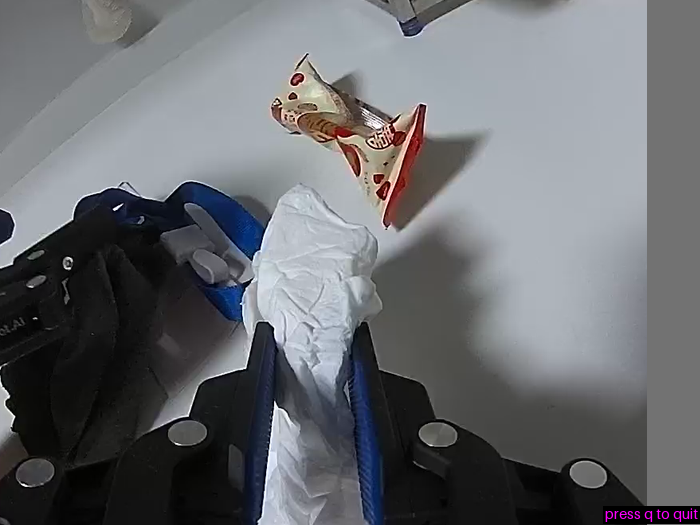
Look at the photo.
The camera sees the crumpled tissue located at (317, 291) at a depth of 11.2cm.
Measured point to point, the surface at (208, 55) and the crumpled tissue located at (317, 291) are 36.1cm apart.
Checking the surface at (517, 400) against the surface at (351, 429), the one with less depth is the surface at (351, 429).
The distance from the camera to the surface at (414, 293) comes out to 16.8cm.
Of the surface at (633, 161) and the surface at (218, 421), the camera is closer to the surface at (218, 421).
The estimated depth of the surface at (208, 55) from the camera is 40.2cm.
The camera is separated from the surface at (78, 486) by 7.0cm.
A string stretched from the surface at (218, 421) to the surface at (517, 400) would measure 8.7cm.
